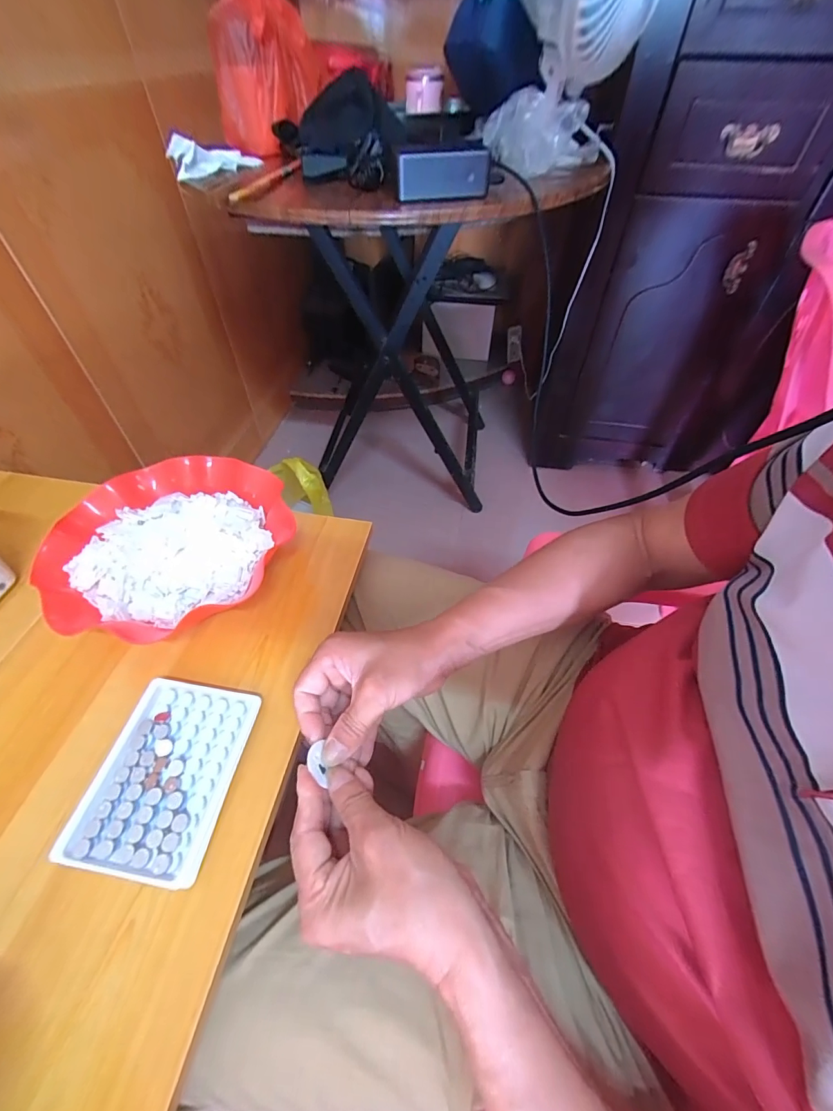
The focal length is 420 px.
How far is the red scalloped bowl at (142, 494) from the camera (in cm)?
43.5
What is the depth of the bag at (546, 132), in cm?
65.2
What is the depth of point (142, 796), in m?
0.316
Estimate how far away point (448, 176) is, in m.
0.546
